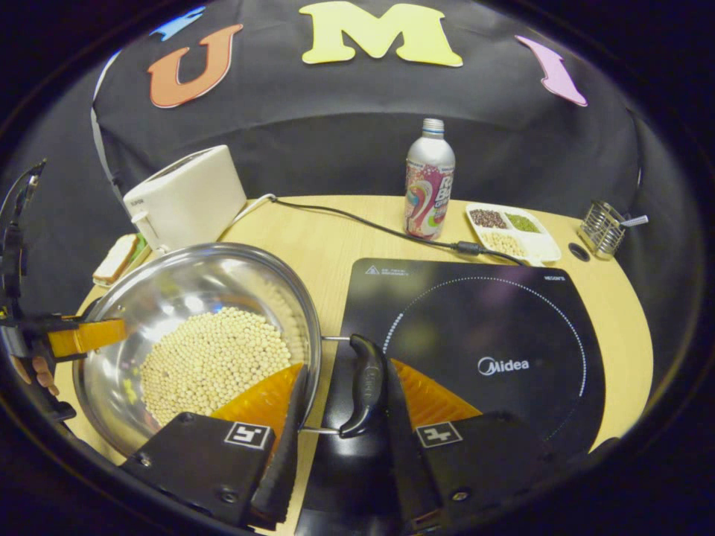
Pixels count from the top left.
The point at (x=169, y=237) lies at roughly 30.1 centimeters from the camera.
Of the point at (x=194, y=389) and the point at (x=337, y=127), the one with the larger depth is the point at (x=337, y=127).
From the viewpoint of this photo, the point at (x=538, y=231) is 34.1 centimeters away.
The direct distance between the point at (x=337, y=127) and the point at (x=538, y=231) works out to 48.6 centimeters.
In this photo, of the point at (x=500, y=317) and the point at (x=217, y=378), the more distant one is the point at (x=500, y=317).
